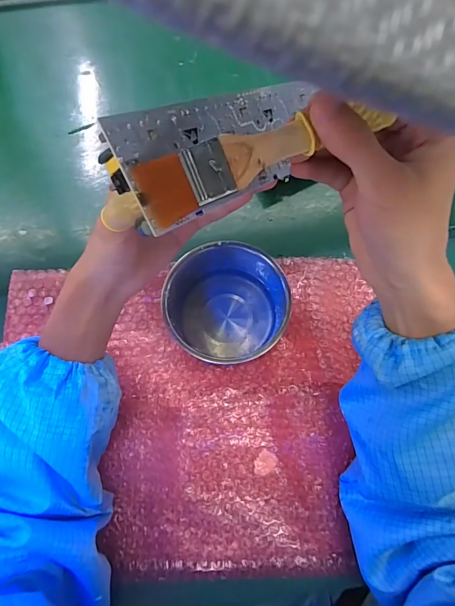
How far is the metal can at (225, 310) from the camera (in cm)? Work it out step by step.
Edge pixels: (160, 303), (291, 303)
Physical span: about 13.7 cm
Span in the image = 291 - 160 = 131 px
Focal length: about 370 px
Distance from the camera = focal length * physical span / span in the image = 370 * 13.7 / 131 = 38.7 cm
